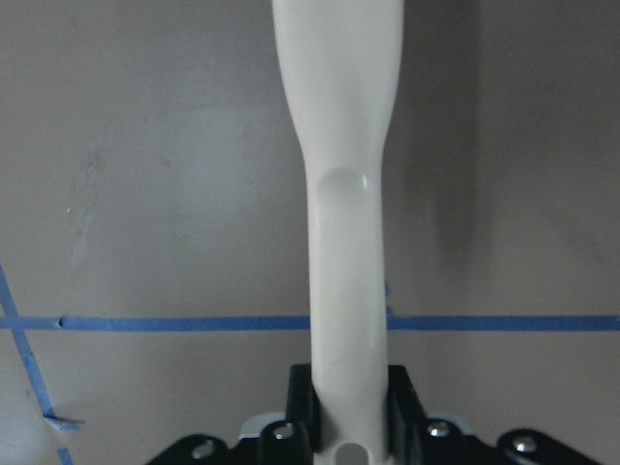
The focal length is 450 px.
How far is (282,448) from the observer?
10.7 centimetres

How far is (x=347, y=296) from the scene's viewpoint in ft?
0.45

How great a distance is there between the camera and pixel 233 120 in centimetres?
23.5

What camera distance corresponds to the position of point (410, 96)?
217mm

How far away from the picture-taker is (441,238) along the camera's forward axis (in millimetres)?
245

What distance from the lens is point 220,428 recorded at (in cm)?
32.2

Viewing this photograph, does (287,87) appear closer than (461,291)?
Yes

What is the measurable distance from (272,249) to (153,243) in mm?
73

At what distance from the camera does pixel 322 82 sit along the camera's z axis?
136 mm

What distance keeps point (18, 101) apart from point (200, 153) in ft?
0.34

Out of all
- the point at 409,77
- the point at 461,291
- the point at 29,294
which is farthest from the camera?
the point at 29,294

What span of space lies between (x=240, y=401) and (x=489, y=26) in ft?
0.87

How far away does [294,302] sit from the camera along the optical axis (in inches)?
10.82

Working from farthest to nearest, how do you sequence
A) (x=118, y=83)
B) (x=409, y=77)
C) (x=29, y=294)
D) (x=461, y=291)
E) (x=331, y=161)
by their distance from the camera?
(x=29, y=294)
(x=461, y=291)
(x=118, y=83)
(x=409, y=77)
(x=331, y=161)

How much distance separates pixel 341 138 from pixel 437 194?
0.11 m

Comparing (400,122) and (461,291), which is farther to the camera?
(461,291)

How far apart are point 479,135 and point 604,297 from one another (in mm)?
120

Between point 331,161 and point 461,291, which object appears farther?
point 461,291

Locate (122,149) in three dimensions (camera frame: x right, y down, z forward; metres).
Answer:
(-0.107, -0.047, 0.249)

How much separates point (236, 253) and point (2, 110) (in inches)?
5.91

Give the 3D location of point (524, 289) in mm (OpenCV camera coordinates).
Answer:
(115, 31, 253)

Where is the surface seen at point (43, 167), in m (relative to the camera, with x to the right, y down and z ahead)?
(-0.158, -0.039, 0.260)

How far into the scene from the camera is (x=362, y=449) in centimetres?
13.8
